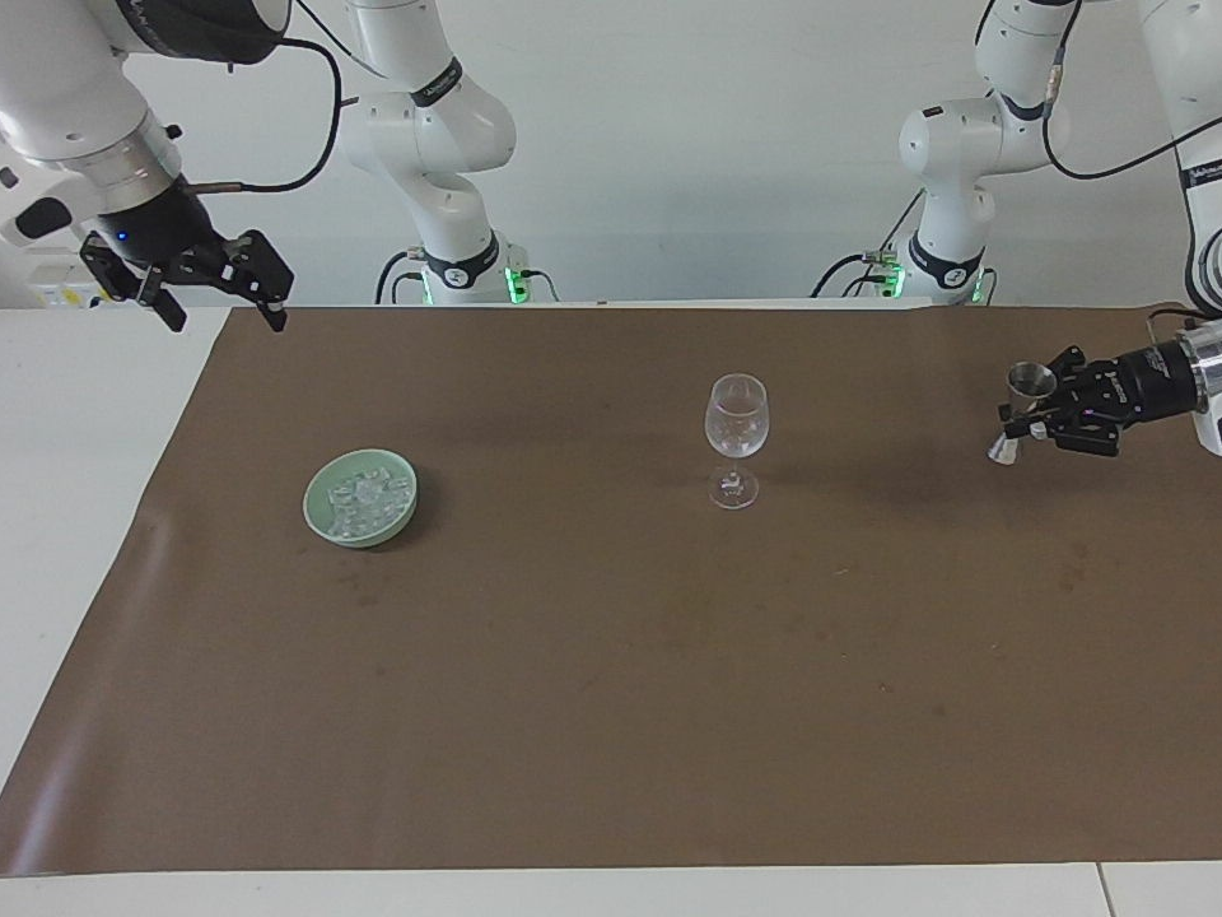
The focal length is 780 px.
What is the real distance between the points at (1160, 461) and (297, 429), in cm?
120.4
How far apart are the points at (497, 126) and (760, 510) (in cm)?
65.1
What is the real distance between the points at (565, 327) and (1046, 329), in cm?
75.5
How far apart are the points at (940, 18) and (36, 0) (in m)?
1.456
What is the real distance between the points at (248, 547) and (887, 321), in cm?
96.1
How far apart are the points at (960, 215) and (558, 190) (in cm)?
95.3
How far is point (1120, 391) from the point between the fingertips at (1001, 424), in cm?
11.7
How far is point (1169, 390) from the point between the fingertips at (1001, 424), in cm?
15.7
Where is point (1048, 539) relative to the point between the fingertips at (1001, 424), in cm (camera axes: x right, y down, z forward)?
12.6, 14.0, 17.3
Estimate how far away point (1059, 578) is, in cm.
97.4
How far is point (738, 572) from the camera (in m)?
0.978
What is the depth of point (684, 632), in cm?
92.7
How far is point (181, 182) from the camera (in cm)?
59.7
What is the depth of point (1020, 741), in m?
0.860
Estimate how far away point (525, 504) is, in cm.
102.8
